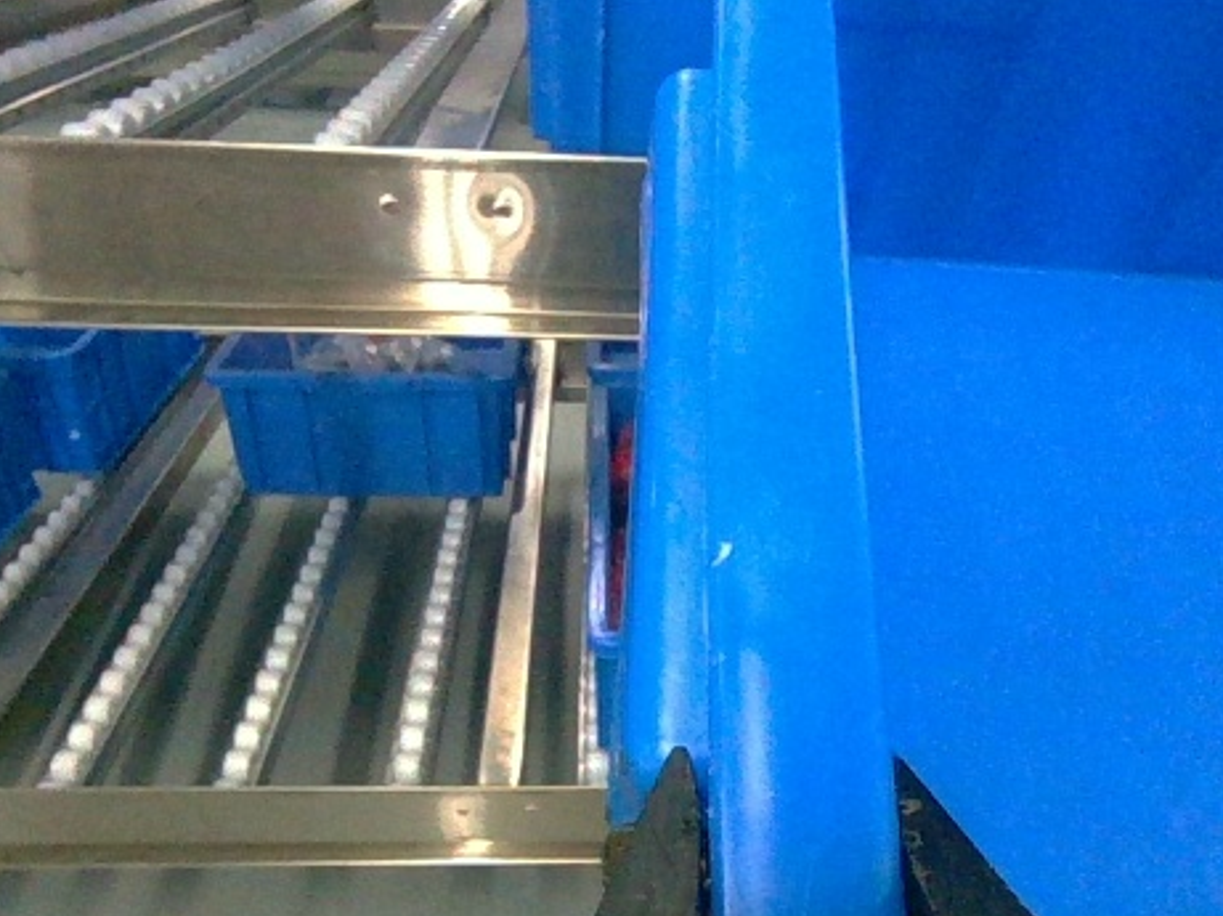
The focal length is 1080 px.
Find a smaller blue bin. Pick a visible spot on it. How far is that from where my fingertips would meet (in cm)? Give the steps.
Where the fingertips would meet: pixel (772, 790), depth ≈ 10.0 cm
Smaller blue bin: pixel (311, 431), depth ≈ 120.3 cm
Forward = object depth - fingertip depth = 120.3 - 10.0 = 110.3 cm
Right of the fingertips ≈ -42.0 cm
Down from the fingertips ≈ -15.2 cm
Straight-line distance = sqrt(forward^2 + right^2 + down^2) = sqrt(110.3^2 + (-42.0)^2 + (-15.2)^2) = 119.0 cm
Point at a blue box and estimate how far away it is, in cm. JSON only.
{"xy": [99, 383], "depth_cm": 123.0}
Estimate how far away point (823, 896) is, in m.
0.079
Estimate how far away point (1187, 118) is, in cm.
27.6
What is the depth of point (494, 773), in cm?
98.3
